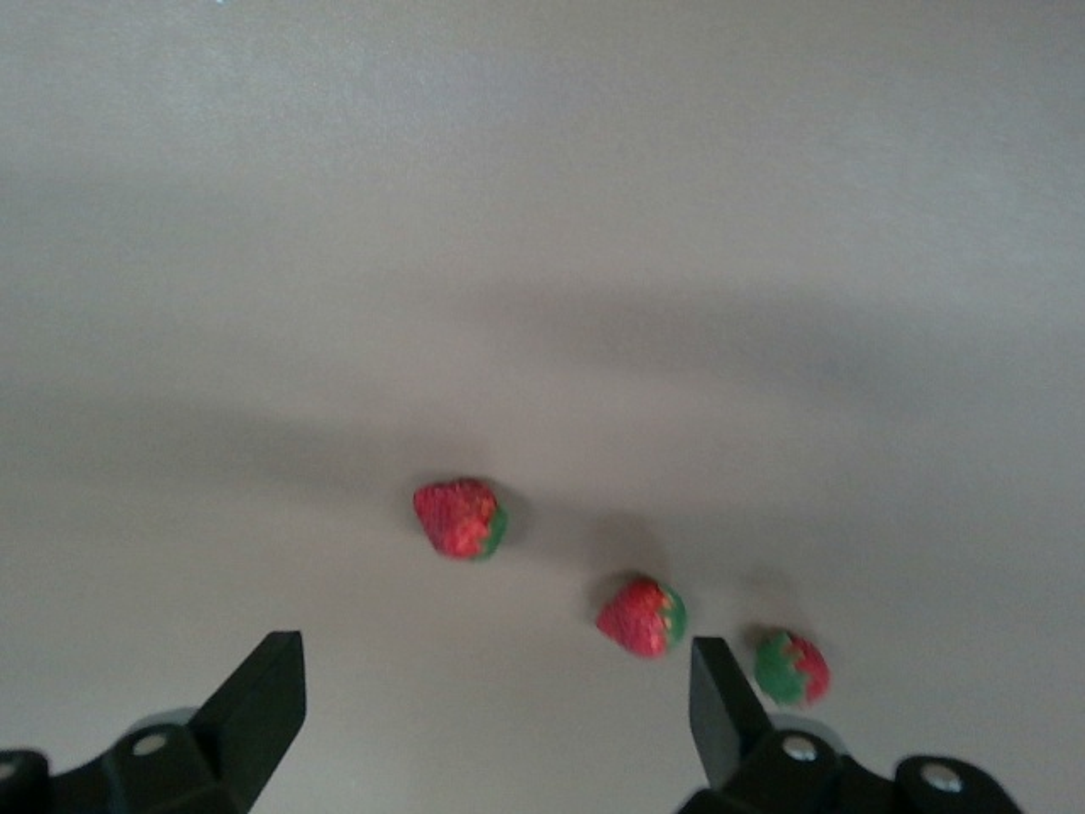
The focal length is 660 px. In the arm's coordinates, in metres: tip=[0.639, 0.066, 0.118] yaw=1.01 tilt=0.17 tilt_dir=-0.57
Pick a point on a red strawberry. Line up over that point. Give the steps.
Red strawberry: at (461, 516)
Spot straight below the gripper: (518, 474)
Offset right in the picture ≈ -0.022 m
Offset up in the picture ≈ -0.009 m
Picture right, in the arm's axes = (cos(yaw), sin(yaw)) = (cos(1.01), sin(1.01)) = (0.532, 0.847)
Picture up, in the arm's axes = (-sin(yaw), cos(yaw)) = (-0.847, 0.532)
Move = offset right × picture right + offset up × picture up = -0.022 × (0.532, 0.847) + (-0.009) × (-0.847, 0.532) = (-0.004, -0.023) m
New position = tip + move = (0.639, 0.066) + (-0.004, -0.023) = (0.635, 0.043) m
Length of the move = √((-0.004)² + (-0.023)²) = 0.023 m
Already lined up (within 0.02 m)? 0.023 ≥ 0.02, so no
